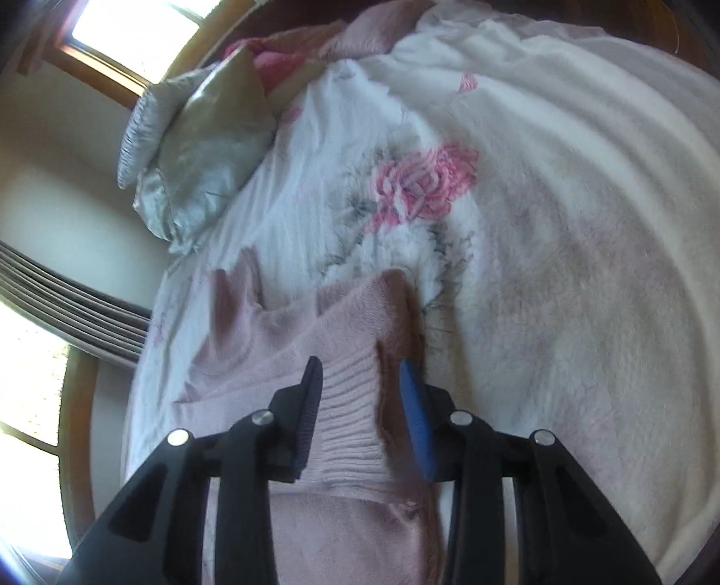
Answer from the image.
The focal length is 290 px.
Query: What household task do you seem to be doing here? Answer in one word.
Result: Folding
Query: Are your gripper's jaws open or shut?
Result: The gripper's jaws are open.
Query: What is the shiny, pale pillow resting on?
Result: The shiny, pale pillow is resting on the bed.
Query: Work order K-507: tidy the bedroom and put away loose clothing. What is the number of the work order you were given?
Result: The work order number is K-507.
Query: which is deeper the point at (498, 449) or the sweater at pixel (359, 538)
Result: the sweater at pixel (359, 538)
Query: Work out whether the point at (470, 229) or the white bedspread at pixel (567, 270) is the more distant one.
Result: the point at (470, 229)
